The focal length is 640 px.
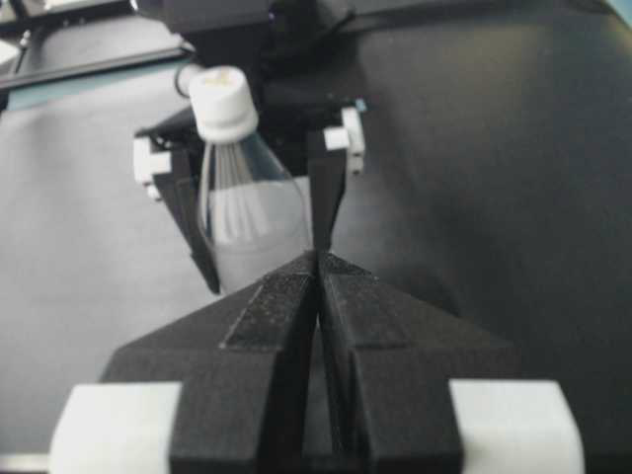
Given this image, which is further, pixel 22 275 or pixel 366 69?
pixel 366 69

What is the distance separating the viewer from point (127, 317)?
1.511ft

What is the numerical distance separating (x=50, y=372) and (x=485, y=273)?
30.4cm

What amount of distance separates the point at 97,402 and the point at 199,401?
0.012 m

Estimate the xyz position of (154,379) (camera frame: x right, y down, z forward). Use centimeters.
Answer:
(-2.0, 1.7, 8.0)

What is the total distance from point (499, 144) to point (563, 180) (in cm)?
6.3

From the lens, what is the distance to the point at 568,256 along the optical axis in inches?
17.22

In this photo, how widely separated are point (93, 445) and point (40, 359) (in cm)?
41.6

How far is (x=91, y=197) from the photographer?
554 millimetres

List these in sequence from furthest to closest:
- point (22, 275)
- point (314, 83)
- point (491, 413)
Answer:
1. point (314, 83)
2. point (22, 275)
3. point (491, 413)

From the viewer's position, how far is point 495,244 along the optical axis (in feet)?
1.489

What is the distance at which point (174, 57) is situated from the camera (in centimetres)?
67.9

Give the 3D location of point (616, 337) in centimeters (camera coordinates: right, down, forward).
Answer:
(18.6, 5.5, 39.1)

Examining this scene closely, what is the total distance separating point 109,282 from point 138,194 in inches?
3.80

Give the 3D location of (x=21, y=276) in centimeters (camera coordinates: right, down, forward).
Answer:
(-22.7, 2.3, 50.2)

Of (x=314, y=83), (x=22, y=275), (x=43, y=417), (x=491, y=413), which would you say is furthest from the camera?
(x=314, y=83)

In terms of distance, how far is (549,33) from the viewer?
0.624 metres

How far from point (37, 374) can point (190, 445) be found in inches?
15.99

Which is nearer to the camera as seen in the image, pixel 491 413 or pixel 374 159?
pixel 491 413

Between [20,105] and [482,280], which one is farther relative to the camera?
[20,105]

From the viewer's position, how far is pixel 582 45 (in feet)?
1.977

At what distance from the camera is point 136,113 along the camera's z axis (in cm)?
63.1

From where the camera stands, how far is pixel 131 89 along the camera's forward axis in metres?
0.661
